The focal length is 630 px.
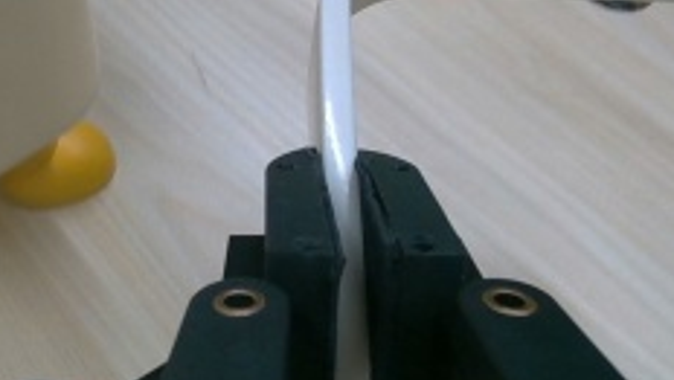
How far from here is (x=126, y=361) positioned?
220 mm

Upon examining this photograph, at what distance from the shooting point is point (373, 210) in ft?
0.294

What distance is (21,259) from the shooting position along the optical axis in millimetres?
230

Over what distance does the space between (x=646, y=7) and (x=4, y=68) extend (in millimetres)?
332

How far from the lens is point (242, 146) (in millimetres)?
270

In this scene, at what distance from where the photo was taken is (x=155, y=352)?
0.732ft

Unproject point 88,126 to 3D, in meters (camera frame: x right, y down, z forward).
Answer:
(-0.100, -0.026, 0.244)

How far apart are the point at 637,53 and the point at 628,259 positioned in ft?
0.398

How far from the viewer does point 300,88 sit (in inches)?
11.42

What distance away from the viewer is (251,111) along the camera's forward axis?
0.918ft

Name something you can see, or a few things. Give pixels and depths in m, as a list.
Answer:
- thin white bar (335, 123): 0.113 m

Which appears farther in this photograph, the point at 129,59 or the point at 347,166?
the point at 129,59

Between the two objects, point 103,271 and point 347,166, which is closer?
point 347,166

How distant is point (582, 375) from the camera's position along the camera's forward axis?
63 mm

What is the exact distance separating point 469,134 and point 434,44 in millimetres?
54

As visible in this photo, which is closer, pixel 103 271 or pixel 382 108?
pixel 103 271

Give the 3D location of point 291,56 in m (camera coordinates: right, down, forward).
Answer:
(-0.022, -0.064, 0.299)
